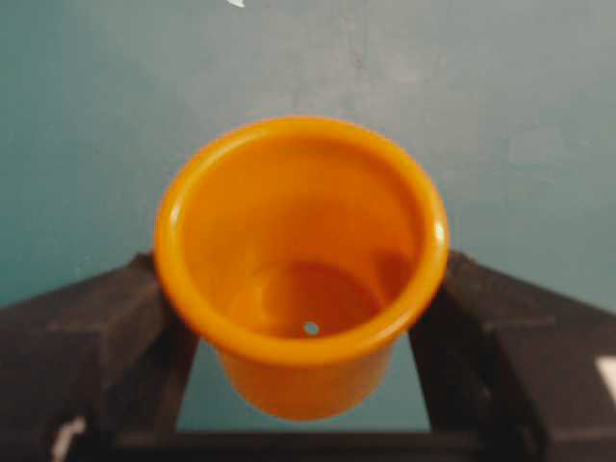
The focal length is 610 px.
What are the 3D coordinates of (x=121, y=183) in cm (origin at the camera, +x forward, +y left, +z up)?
(26.5, 7.6, 1.9)

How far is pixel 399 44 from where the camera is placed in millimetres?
301

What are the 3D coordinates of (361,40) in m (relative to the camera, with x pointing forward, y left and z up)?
(0.304, -0.032, 0.093)

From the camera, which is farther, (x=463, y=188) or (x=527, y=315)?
(x=463, y=188)

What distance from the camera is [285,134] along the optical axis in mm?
130

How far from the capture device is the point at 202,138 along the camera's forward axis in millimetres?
276

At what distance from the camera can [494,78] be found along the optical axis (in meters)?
0.283

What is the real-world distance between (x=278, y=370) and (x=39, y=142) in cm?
22.1

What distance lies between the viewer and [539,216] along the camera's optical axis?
0.241m

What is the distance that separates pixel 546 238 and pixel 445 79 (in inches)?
3.64

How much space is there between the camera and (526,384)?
0.075m

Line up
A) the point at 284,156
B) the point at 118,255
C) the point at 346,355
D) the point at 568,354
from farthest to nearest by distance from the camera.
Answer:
the point at 118,255 > the point at 284,156 > the point at 346,355 > the point at 568,354

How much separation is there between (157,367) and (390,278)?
5.6cm

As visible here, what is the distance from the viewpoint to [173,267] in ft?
0.362

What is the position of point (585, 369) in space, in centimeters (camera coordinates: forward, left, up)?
(7.7, -3.6, -1.8)

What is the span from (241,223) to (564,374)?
3.34 inches

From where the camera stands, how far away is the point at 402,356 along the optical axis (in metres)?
0.220

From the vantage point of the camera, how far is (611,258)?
0.753 feet

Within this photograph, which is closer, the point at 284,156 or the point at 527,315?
the point at 527,315

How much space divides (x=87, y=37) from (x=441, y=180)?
0.662 feet

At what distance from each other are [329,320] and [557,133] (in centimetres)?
16.0

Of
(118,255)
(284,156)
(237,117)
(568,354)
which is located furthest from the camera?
(237,117)

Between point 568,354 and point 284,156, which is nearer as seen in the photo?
point 568,354
